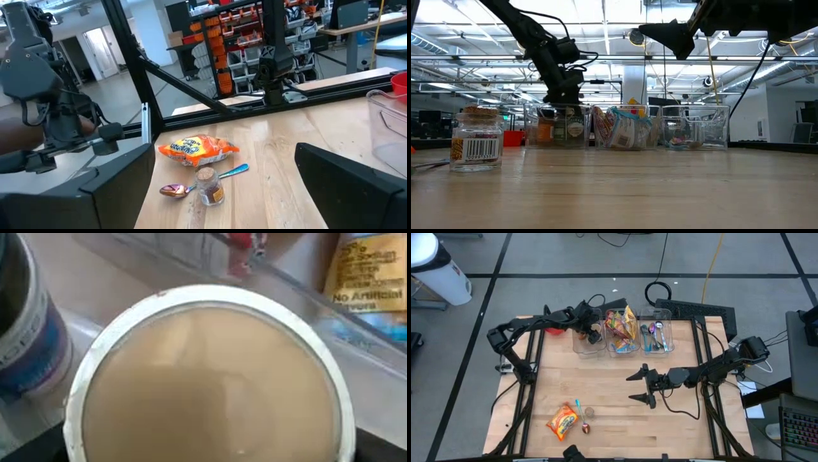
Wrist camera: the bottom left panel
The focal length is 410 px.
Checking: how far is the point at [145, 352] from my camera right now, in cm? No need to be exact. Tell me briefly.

About 8 cm from the camera.

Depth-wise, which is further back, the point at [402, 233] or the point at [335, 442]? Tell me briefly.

The point at [402, 233] sits farther back.

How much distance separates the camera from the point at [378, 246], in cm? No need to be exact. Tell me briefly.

Maybe 19 cm.

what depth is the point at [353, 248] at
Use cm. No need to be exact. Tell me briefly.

Close to 20 cm.

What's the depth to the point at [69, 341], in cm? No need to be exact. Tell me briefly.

Maybe 17 cm.

